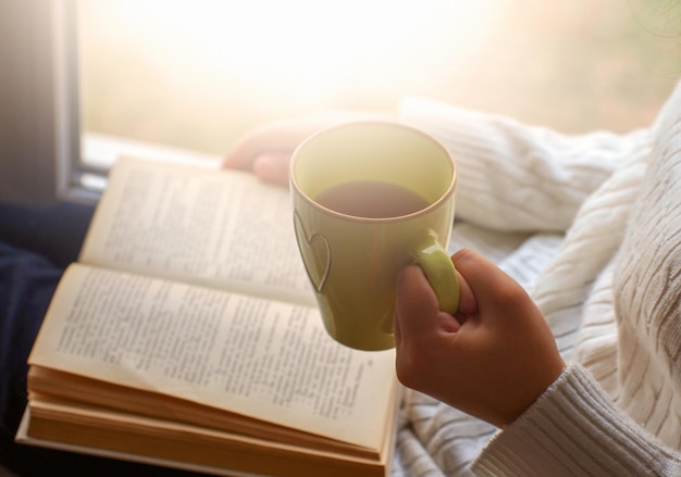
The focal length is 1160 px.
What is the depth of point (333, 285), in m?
0.59
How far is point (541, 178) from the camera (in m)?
0.78
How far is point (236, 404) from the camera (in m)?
0.65
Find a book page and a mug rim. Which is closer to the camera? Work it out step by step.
Book page: at (215, 352), depth: about 68.5 cm
Mug rim: at (371, 220), depth: about 54.5 cm
Comparison: 54.5 < 68.5
Closer to the camera: mug rim
